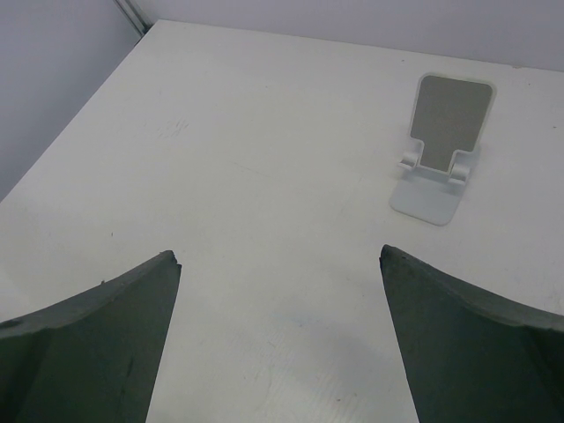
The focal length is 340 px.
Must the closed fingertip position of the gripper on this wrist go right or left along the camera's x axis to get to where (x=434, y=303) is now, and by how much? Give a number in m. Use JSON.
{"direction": "right", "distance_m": 0.045}

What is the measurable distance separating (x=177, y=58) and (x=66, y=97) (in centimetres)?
27.3

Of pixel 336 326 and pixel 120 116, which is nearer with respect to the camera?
pixel 336 326

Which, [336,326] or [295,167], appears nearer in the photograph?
[336,326]

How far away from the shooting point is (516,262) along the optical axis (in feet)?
1.065

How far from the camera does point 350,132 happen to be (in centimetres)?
45.1

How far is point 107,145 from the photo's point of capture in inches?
23.69

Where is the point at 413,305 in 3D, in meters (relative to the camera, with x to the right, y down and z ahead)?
(0.043, 0.030, 0.113)

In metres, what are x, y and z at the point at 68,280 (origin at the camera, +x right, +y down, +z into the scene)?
(-0.308, 0.093, 0.489)

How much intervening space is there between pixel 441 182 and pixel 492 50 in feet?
0.633

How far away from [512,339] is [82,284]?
0.531m

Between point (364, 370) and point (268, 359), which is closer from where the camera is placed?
point (364, 370)

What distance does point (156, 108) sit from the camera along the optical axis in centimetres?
60.4

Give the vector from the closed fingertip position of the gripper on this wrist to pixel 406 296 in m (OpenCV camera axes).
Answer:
(0.045, 0.011, -0.030)

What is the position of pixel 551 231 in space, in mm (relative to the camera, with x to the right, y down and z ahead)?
(258, 15, 327)

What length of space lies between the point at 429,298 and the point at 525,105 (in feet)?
1.333

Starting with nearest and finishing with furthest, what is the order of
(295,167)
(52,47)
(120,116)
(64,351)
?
1. (64,351)
2. (295,167)
3. (120,116)
4. (52,47)

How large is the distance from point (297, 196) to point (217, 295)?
0.155 metres

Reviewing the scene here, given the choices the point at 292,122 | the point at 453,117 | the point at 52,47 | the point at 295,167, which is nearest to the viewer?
the point at 453,117

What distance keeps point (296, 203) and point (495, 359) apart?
36.3 cm

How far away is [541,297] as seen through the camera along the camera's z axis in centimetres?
30.6

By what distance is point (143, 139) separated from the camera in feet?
1.896

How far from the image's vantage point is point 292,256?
0.400m

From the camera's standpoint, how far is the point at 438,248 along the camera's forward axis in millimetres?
352

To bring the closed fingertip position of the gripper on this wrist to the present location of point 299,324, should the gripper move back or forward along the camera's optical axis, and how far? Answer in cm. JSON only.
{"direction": "forward", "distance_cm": 21.3}

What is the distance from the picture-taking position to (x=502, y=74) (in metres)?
0.421

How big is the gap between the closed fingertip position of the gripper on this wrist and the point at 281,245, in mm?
261
